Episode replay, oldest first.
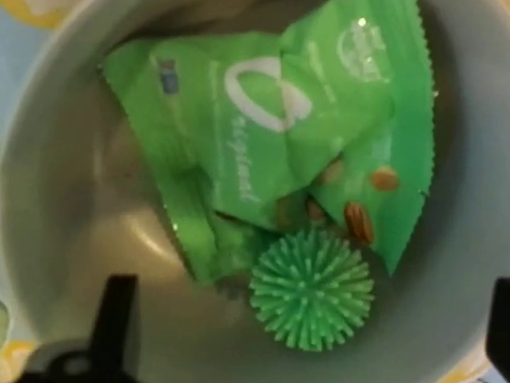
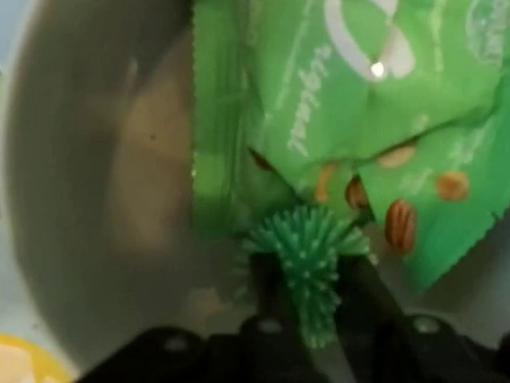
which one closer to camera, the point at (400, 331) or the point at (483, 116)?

The point at (400, 331)

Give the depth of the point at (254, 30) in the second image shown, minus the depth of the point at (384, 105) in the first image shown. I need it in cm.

-3.5 cm

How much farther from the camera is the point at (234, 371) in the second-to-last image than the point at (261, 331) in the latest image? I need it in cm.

8.2 cm

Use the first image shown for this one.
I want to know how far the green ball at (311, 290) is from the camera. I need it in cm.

19.9 cm

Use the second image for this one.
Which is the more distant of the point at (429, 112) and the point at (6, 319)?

The point at (6, 319)

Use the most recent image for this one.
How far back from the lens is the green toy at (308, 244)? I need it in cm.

16.8 cm

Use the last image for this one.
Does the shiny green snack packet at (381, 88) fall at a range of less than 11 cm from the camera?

No

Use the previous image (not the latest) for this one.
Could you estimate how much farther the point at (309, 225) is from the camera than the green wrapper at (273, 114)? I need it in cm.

3.0 cm

